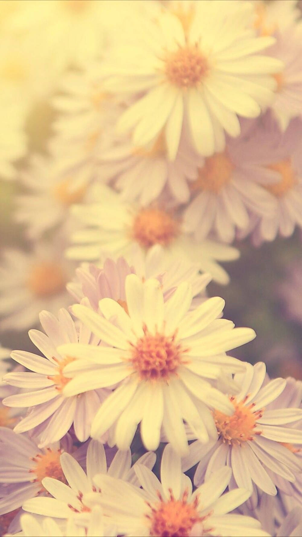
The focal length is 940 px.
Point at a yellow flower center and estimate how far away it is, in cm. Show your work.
Location: (156, 356)
Edges: (129, 359), (187, 351)
Apparent span = sqrt((187 - 129)**2 + (359 - 351)**2) = 59 px
Real span ~ 1.0 cm
Depth = focal length * real span / apparent span = 940 * 1.0 / 59 = 15.9 cm
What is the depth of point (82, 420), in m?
0.16
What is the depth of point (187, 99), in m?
0.21
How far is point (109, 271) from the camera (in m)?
0.17
